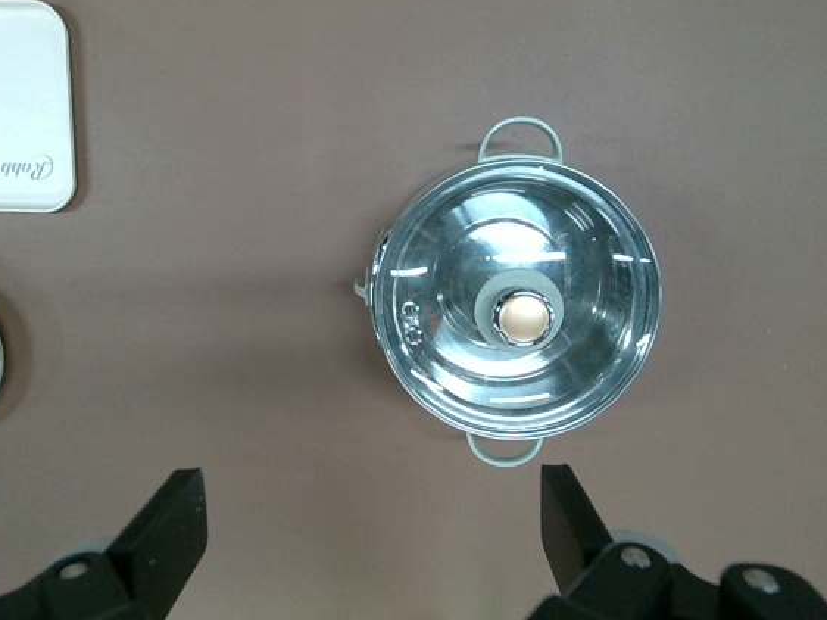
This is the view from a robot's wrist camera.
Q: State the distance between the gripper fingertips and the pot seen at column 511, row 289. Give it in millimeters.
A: 290
